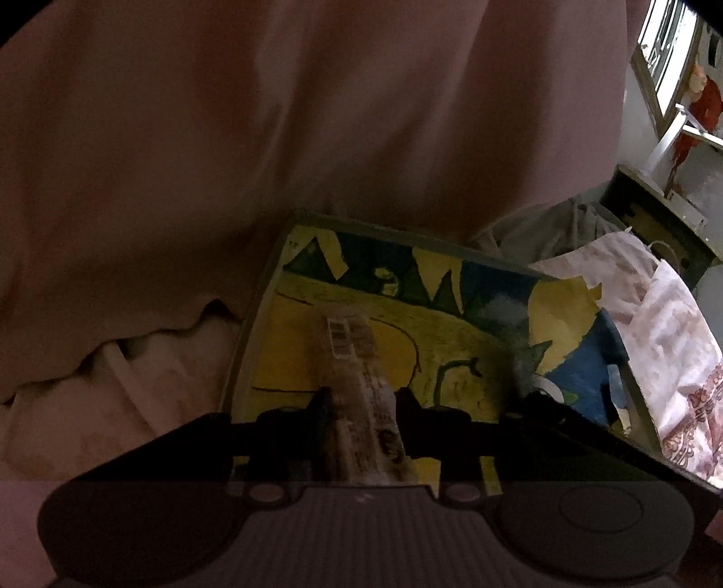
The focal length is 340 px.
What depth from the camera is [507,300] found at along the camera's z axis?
33.3 cm

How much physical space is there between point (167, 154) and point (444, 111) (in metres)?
0.21

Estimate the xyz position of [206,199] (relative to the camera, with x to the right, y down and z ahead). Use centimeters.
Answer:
(-11.0, -8.0, 20.3)

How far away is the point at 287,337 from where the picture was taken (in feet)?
0.76

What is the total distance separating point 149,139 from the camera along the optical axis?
162mm

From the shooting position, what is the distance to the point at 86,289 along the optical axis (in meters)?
0.17

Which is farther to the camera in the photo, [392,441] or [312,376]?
[312,376]

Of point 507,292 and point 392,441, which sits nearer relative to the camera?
point 392,441

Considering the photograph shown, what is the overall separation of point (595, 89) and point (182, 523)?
1.264 ft

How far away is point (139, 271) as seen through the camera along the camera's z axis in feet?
0.65

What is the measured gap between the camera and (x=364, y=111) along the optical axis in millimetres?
217

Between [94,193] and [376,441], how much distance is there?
0.781 feet

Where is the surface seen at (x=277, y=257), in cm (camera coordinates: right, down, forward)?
(-7.1, -4.6, 26.0)

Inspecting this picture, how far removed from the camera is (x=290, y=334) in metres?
0.24

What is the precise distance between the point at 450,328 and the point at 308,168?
0.594ft

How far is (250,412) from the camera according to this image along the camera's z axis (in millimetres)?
183

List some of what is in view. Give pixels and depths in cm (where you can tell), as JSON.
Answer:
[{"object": "beige snack bar", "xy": [353, 358], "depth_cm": 19.5}, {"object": "shallow box", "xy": [452, 344], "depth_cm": 27.3}, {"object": "floral white cloth", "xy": [678, 362]}]

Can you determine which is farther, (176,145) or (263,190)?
(263,190)
